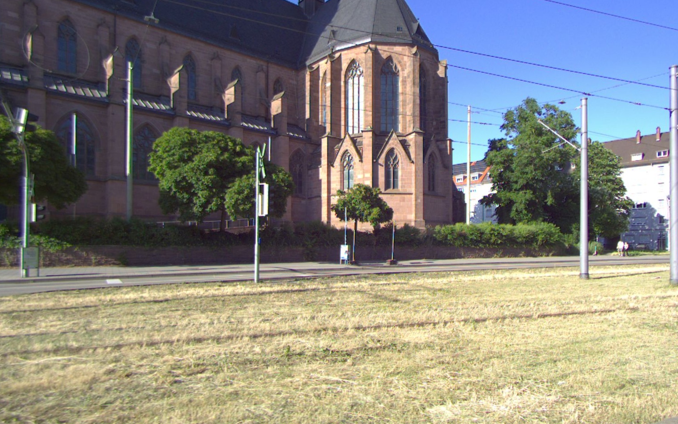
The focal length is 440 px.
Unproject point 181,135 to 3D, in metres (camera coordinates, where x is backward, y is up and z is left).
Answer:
(-26.72, 4.27, 9.15)

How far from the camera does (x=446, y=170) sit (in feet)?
150

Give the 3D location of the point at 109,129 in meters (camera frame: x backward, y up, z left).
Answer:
(-35.39, 6.06, 17.51)

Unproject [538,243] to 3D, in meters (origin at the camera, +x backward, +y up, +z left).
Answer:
(-42.98, -3.03, -20.01)

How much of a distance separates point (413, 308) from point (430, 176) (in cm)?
3748

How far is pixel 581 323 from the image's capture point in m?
7.03

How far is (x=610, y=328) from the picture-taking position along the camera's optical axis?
21.5 feet

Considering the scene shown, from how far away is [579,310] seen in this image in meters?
8.46

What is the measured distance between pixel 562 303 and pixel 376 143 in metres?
35.1

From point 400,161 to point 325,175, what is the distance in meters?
7.70

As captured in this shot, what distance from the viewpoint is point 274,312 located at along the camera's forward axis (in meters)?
8.50

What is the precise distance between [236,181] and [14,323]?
18.5m

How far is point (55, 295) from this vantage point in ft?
39.3

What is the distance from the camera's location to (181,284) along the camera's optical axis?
46.7ft

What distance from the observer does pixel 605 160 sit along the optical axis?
213ft

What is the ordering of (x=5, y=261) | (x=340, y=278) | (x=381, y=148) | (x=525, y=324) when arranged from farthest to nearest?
(x=381, y=148) → (x=5, y=261) → (x=340, y=278) → (x=525, y=324)

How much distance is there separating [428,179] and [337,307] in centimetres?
3712

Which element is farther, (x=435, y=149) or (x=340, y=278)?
(x=435, y=149)

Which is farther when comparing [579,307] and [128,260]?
[128,260]

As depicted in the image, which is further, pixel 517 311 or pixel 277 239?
pixel 277 239

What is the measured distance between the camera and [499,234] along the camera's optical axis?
4017 centimetres

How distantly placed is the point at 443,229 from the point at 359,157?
36.4 feet

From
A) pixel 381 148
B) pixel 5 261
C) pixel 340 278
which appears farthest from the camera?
pixel 381 148
